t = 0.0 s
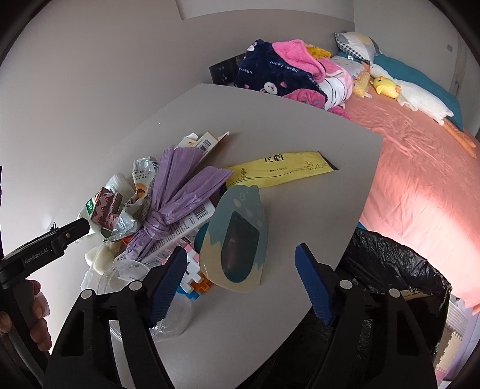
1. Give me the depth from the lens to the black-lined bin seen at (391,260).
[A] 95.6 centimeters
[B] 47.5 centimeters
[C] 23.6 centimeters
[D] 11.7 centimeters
[C] 23.6 centimeters
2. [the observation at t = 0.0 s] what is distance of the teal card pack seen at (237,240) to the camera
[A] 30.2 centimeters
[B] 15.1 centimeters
[B] 15.1 centimeters
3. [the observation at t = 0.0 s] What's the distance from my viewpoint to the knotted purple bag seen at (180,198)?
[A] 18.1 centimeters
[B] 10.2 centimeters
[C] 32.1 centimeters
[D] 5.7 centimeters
[A] 18.1 centimeters
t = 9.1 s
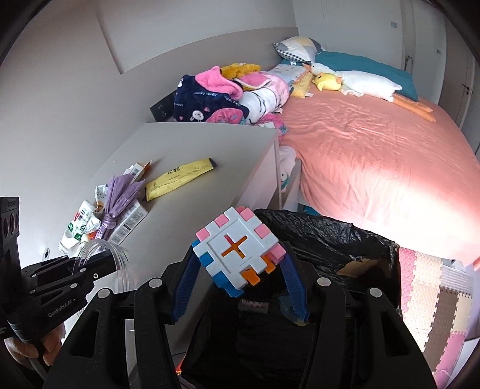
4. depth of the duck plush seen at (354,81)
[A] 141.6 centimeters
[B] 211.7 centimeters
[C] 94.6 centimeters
[C] 94.6 centimeters
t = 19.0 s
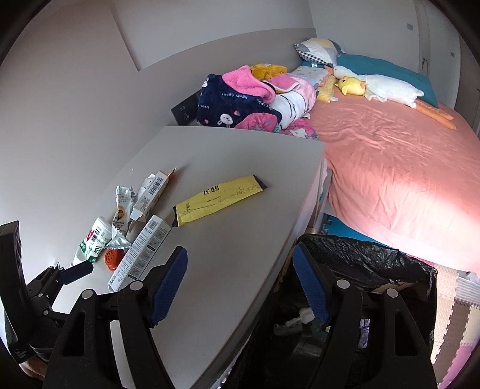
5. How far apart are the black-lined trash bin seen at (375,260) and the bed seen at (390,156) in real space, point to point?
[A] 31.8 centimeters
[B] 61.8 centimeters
[B] 61.8 centimeters
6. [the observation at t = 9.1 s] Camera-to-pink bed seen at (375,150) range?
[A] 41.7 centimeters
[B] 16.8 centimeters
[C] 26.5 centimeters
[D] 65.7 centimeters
[D] 65.7 centimeters
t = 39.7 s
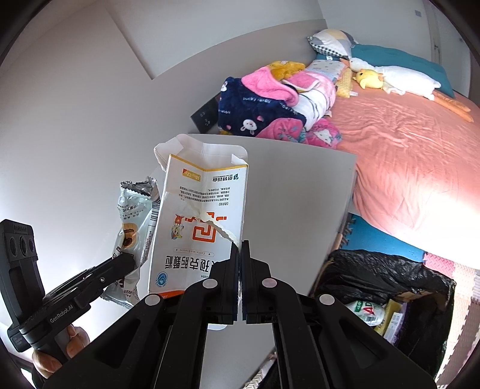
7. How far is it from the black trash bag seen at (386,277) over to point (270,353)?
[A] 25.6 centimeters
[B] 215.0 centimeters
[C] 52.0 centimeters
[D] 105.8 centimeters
[A] 25.6 centimeters
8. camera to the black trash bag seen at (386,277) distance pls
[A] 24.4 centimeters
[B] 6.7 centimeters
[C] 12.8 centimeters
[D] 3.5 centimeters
[A] 24.4 centimeters
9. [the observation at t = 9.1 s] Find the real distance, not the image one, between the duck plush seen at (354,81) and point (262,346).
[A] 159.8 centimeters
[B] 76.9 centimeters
[A] 159.8 centimeters
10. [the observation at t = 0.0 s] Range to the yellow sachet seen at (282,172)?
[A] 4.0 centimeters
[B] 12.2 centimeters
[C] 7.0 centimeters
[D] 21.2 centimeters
[D] 21.2 centimeters
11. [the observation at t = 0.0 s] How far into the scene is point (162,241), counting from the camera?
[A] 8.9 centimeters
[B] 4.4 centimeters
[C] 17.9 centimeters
[C] 17.9 centimeters
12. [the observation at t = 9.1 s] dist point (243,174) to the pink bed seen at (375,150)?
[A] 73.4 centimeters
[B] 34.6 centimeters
[A] 73.4 centimeters
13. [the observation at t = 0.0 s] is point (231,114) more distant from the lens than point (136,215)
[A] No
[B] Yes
[B] Yes
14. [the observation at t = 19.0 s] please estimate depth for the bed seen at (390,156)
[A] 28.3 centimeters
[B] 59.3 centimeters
[B] 59.3 centimeters
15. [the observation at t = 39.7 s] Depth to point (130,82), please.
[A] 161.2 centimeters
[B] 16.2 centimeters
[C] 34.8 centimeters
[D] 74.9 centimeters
[C] 34.8 centimeters
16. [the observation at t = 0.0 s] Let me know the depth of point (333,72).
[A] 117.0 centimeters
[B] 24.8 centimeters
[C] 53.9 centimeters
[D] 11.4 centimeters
[C] 53.9 centimeters
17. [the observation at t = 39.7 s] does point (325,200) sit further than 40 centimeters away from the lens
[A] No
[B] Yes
[A] No
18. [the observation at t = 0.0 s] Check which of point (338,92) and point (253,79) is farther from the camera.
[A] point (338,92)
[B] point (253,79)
[A] point (338,92)
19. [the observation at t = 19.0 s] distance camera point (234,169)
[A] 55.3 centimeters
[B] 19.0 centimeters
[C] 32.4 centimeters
[C] 32.4 centimeters
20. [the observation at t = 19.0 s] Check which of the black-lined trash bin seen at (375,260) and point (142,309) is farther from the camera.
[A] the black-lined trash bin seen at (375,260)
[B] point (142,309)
[A] the black-lined trash bin seen at (375,260)
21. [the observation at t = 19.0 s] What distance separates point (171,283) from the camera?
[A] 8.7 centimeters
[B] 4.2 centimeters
[A] 8.7 centimeters
